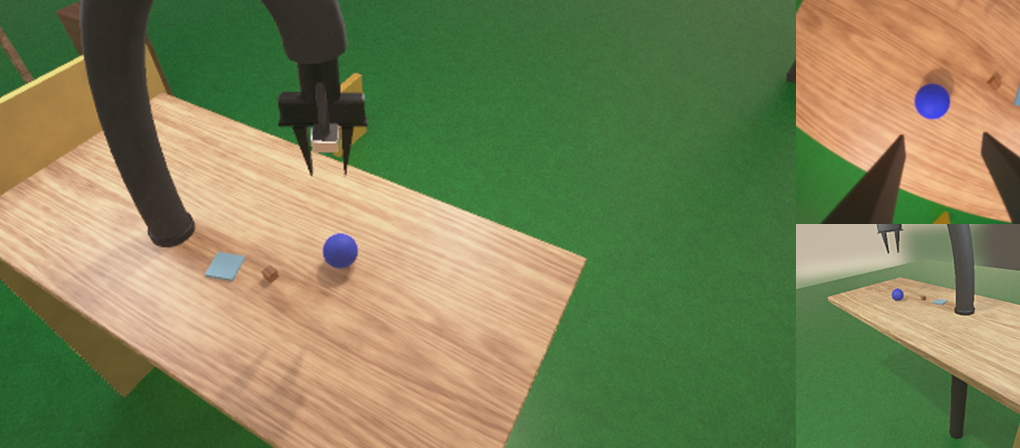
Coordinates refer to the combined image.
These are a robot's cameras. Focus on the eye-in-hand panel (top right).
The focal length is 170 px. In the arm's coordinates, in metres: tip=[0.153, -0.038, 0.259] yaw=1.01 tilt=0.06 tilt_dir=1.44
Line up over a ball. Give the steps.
Ball: at (932, 101)
Going straight down, the gripper lands at: (929, 96)
Gap right in the picture ≈ 0.004 m
Gap up in the picture ≈ -0.008 m
Picture right, in the arm's axes = (cos(yaw), sin(yaw)) = (cos(1.01), sin(1.01)) = (0.532, 0.847)
Picture up, in the arm's axes = (-sin(yaw), cos(yaw)) = (-0.847, 0.532)
Move = gap right × picture right + gap up × picture up = 0.004 × (0.532, 0.847) + (-0.008) × (-0.847, 0.532) = (0.009, -0.001) m
New position = tip + move = (0.153, -0.038) + (0.009, -0.001) = (0.162, -0.039) m
Distance to move = √(0.009² + (-0.001)²) = 0.009 m
Lined up before moving (within 0.02 m)? 0.009 < 0.02, so yes
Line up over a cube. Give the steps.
Cube: at (994, 83)
Going straight down, the gripper lands at: (929, 96)
Gap right in the picture ≈ 0.134 m
Gap up in the picture ≈ 0.017 m
Picture right, in the arm's axes = (cos(yaw), sin(yaw)) = (cos(1.01), sin(1.01)) = (0.532, 0.847)
Picture up, in the arm's axes = (-sin(yaw), cos(yaw)) = (-0.847, 0.532)
Move = gap right × picture right + gap up × picture up = 0.134 × (0.532, 0.847) + 0.017 × (-0.847, 0.532) = (0.057, 0.123) m
New position = tip + move = (0.153, -0.038) + (0.057, 0.123) = (0.210, 0.085) m
Distance to move = √(0.057² + 0.123²) = 0.136 m
Lined up before moving (within 0.02 m)? 0.136 ≥ 0.02, so no
